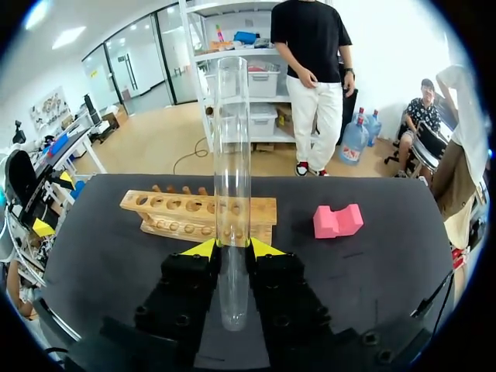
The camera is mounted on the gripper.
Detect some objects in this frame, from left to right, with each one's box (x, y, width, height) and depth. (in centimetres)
cardboard box: [102, 105, 26, 22], 280.9 cm
wooden test tube rack: [120, 190, 157, 55], 19.7 cm
clear plastic storage bin: [205, 71, 31, 27], 9.2 cm
clear plastic storage bin: [248, 71, 32, 27], 110.2 cm
clear plastic storage bin: [250, 103, 27, 36], 135.3 cm
cardboard box: [275, 103, 42, 34], 147.2 cm
pink block: [313, 205, 26, 34], 21.7 cm
pink block: [334, 204, 29, 32], 21.7 cm
blue water bottle: [339, 115, 30, 50], 116.1 cm
blue water bottle: [363, 109, 18, 37], 129.1 cm

